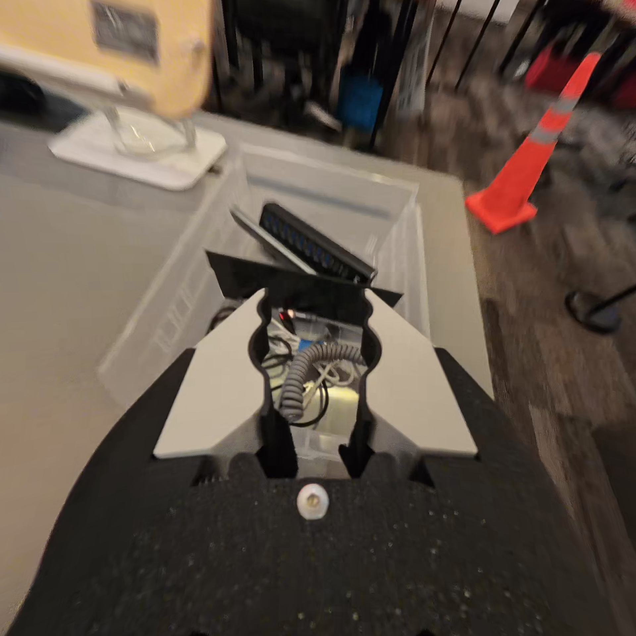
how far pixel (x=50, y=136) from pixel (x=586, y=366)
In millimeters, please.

I get 1832 millimetres.

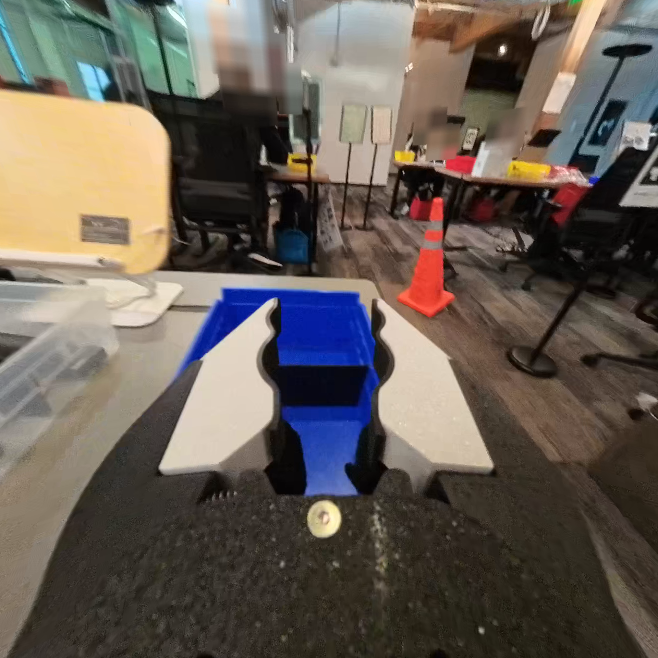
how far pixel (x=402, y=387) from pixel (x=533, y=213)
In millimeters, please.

I get 5577 millimetres.

